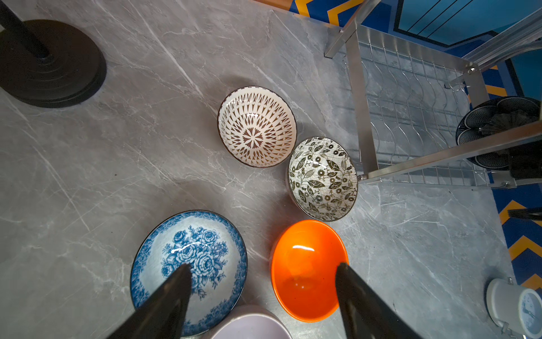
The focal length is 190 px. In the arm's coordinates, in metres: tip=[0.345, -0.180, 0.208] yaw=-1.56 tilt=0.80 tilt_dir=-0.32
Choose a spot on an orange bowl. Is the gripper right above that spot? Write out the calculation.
Orange bowl: at (309, 251)
Going straight down, the gripper lands at: (224, 243)
Offset right in the image ≈ 0.123 m
Offset up in the image ≈ -0.014 m
Image right, in the arm's axes = (cos(yaw), sin(yaw)) = (cos(-1.56), sin(-1.56)) = (0.011, -1.000)
Image up, in the arm's axes = (-sin(yaw), cos(yaw)) = (1.000, 0.011)
Move = offset right × image right + offset up × image up = 0.123 × (0.011, -1.000) + (-0.014) × (1.000, 0.011) = (-0.013, -0.123) m
New position = tip + move = (0.345, -0.180) + (-0.013, -0.123) = (0.332, -0.303) m
Distance to move = √((-0.013)² + (-0.123)²) = 0.124 m
Lined up (within 0.02 m)? 0.124 ≥ 0.02, so no
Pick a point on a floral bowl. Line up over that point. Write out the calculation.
Floral bowl: at (196, 238)
Going straight down, the gripper lands at: (224, 243)
Offset right in the image ≈ -0.036 m
Offset up in the image ≈ 0.005 m
Image right, in the arm's axes = (cos(yaw), sin(yaw)) = (cos(-1.56), sin(-1.56)) = (0.011, -1.000)
Image up, in the arm's axes = (-sin(yaw), cos(yaw)) = (1.000, 0.011)
Move = offset right × image right + offset up × image up = -0.036 × (0.011, -1.000) + 0.005 × (1.000, 0.011) = (0.005, 0.036) m
New position = tip + move = (0.345, -0.180) + (0.005, 0.036) = (0.350, -0.144) m
Distance to move = √(0.005² + 0.036²) = 0.036 m
Already lined up (within 0.02 m)? 0.036 ≥ 0.02, so no
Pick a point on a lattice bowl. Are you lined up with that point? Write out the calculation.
Lattice bowl: at (257, 120)
Going straight down, the gripper lands at: (224, 243)
Offset right in the image ≈ 0.041 m
Offset up in the image ≈ 0.172 m
Image right, in the arm's axes = (cos(yaw), sin(yaw)) = (cos(-1.56), sin(-1.56)) = (0.011, -1.000)
Image up, in the arm's axes = (-sin(yaw), cos(yaw)) = (1.000, 0.011)
Move = offset right × image right + offset up × image up = 0.041 × (0.011, -1.000) + 0.172 × (1.000, 0.011) = (0.172, -0.039) m
New position = tip + move = (0.345, -0.180) + (0.172, -0.039) = (0.517, -0.219) m
Distance to move = √(0.172² + (-0.039)²) = 0.176 m
Lined up (within 0.02 m)? 0.176 ≥ 0.02, so no
